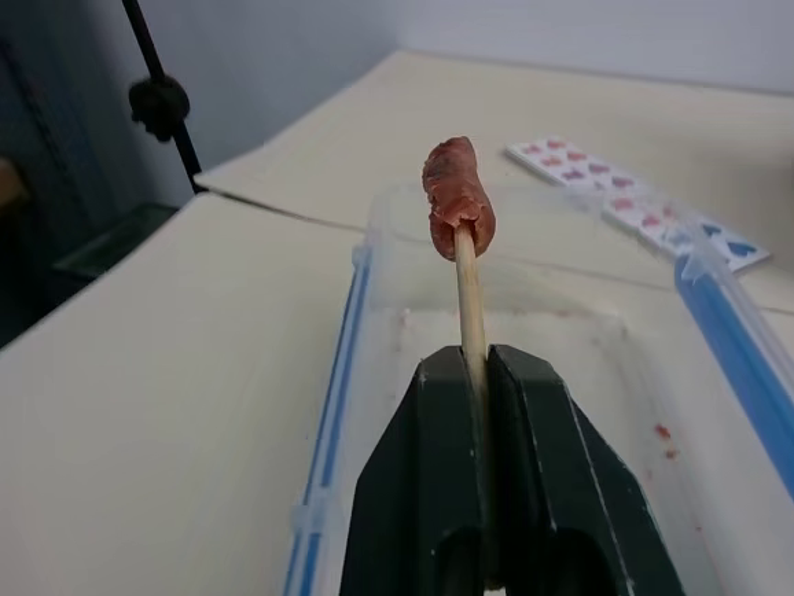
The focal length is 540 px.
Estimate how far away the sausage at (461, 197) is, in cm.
13.5
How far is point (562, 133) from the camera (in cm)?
48.2
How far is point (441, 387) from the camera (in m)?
0.07
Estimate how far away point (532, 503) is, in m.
0.06
